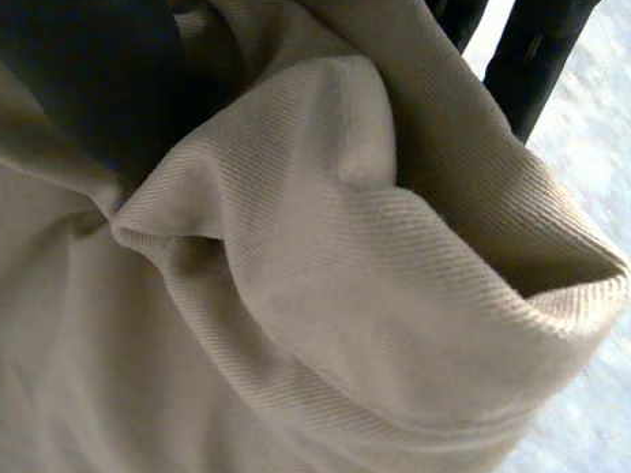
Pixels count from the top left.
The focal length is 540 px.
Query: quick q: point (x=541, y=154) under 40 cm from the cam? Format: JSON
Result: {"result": false}
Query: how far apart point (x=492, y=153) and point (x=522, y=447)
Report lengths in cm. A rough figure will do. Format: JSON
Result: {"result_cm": 53}
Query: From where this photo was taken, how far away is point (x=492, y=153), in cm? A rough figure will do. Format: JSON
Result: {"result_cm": 8}
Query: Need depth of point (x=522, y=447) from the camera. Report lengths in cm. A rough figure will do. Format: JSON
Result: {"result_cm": 53}
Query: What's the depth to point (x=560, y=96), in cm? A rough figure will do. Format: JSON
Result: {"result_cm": 71}
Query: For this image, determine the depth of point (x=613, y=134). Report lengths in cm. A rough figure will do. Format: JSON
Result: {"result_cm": 71}
